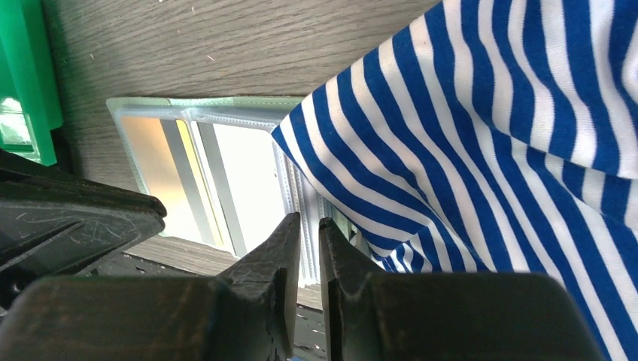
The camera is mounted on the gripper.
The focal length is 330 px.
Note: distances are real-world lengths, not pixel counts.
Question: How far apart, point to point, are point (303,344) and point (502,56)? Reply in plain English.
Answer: 220 mm

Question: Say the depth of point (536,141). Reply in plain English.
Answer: Approximately 87 mm.

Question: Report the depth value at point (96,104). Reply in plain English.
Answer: 218 mm from the camera.

